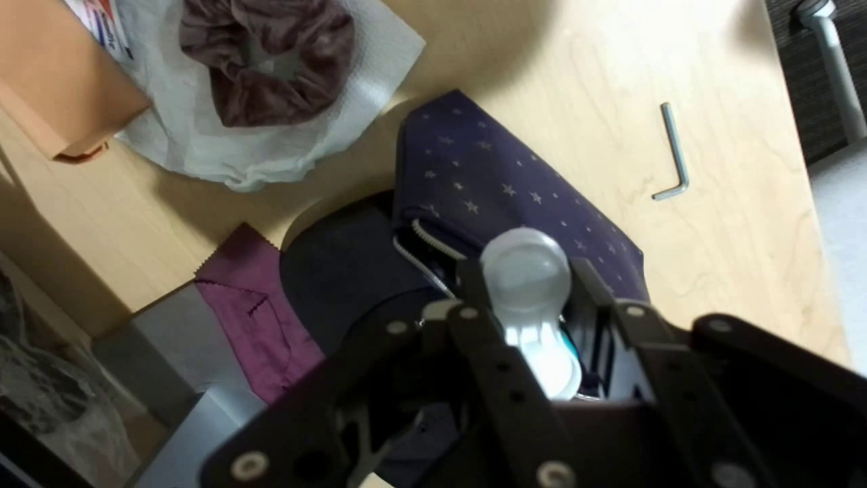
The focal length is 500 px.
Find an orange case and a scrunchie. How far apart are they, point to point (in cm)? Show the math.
Orange case: pixel (61, 82), depth ≈ 28.3 cm
Scrunchie: pixel (270, 61), depth ≈ 28.9 cm
Gap in the image plane ≈ 11.7 cm
Depth gap = 28.9 - 28.3 = 0.6 cm
Distance = √(gap in the image plane² + depth gap²) = √(11.7² + 0.6²) = 11.7 cm
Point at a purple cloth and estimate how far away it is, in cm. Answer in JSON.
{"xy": [261, 305], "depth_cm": 38.7}
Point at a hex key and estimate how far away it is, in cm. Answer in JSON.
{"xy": [676, 152], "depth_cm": 30.3}
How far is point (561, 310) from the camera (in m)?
0.16
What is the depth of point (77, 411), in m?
0.44
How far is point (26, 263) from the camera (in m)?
0.41
